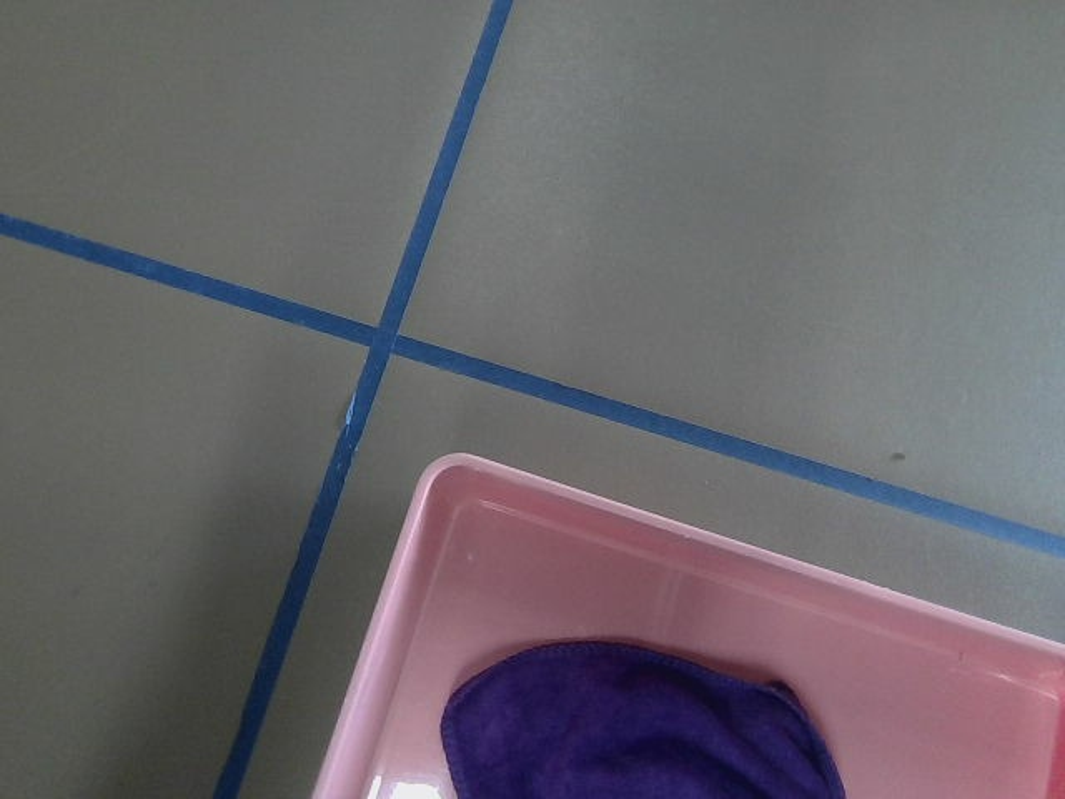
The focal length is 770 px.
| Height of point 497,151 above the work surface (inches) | 0.0 |
